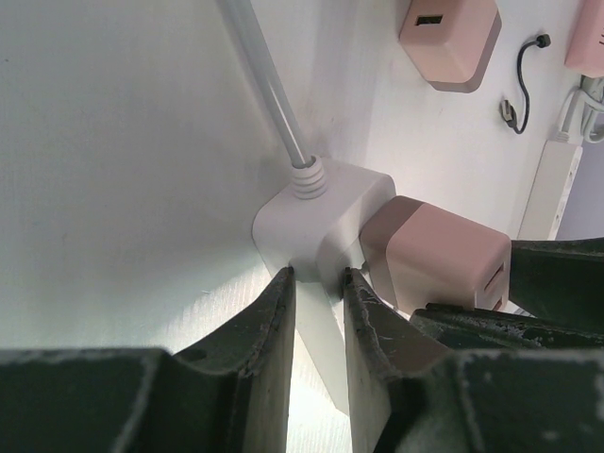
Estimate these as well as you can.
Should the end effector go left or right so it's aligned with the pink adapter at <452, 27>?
right

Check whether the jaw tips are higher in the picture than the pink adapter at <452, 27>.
no

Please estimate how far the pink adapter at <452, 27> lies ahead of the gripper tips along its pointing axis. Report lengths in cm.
9.0 centimeters

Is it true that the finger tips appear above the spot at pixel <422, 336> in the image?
yes

